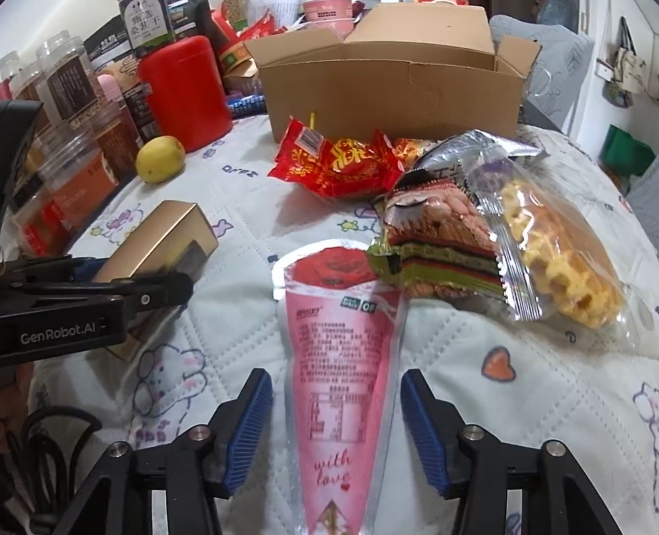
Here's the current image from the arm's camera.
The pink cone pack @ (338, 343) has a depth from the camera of 0.12 m.
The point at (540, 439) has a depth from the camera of 0.08 m.
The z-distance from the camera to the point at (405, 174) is 0.15 m.
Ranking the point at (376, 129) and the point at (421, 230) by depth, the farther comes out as the point at (376, 129).
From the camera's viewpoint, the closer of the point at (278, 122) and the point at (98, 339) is the point at (98, 339).
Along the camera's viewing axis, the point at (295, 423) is 0.11 m out.
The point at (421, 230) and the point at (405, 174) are 0.04 m apart.
